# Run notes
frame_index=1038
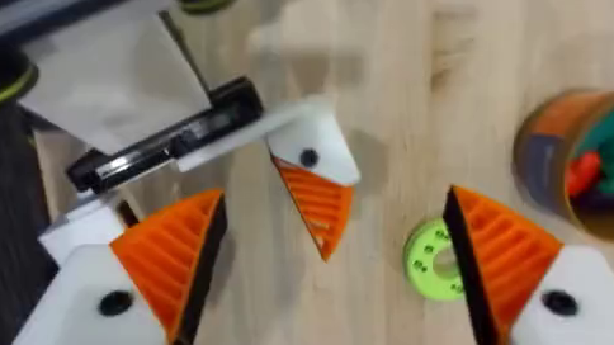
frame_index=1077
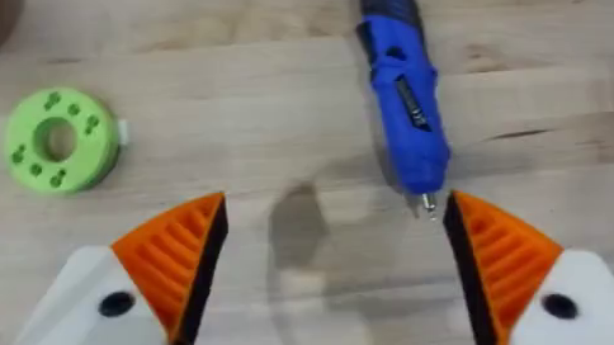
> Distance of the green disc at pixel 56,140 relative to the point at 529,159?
About 0.415 m
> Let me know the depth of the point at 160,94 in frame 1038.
About 0.194 m
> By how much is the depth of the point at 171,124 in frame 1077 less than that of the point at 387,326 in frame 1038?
0.090 m
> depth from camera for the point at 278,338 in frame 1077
About 0.399 m
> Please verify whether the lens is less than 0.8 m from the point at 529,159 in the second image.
Yes
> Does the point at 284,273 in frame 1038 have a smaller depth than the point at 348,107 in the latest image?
No
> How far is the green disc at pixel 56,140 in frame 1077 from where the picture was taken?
About 0.413 m
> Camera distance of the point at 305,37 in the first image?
About 0.418 m
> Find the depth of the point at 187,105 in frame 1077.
About 0.415 m
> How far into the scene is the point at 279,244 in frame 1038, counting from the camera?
About 0.466 m
